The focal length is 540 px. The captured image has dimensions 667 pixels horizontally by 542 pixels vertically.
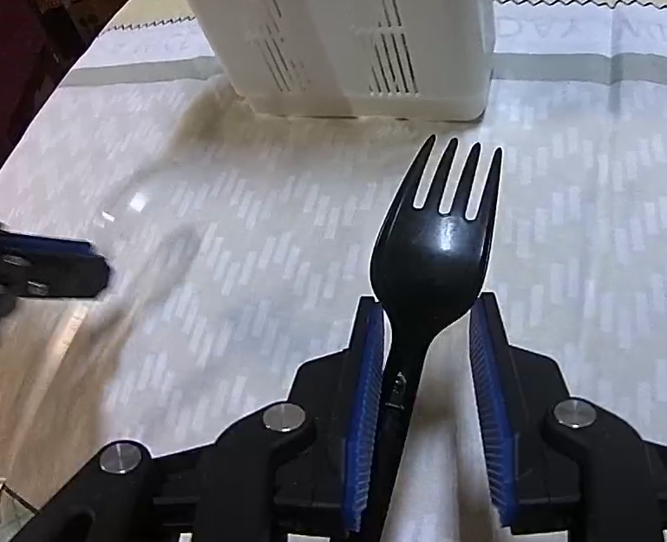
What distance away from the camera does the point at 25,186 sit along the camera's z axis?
0.334 metres

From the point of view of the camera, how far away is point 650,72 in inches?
8.70

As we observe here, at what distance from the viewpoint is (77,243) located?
0.649ft

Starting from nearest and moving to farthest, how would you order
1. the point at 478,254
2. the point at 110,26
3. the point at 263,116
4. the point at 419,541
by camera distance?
the point at 478,254
the point at 419,541
the point at 263,116
the point at 110,26

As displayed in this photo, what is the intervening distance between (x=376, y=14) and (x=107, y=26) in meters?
0.348

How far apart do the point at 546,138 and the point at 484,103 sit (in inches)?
1.30

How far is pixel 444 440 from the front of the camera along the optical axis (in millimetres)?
176

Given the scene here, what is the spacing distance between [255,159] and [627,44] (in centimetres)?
20.8

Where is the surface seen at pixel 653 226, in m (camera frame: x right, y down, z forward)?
(0.126, -0.014, 0.185)

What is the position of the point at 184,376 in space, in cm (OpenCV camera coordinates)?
(-6.4, 4.6, 22.0)

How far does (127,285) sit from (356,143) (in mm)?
135

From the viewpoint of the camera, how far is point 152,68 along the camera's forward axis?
0.354m

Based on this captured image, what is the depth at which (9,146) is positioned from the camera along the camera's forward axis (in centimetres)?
100.8

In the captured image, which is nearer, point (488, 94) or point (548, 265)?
point (548, 265)

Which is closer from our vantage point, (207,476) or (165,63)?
(207,476)

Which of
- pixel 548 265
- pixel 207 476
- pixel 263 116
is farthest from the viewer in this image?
pixel 263 116

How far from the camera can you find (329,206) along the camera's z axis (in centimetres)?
24.0

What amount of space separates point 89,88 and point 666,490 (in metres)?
0.427

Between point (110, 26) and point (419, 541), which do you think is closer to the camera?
point (419, 541)

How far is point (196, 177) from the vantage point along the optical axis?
27.7 centimetres

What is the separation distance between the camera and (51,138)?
1.158ft

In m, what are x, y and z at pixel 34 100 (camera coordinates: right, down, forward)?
(-0.759, -0.381, 1.132)

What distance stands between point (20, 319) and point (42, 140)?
157 millimetres
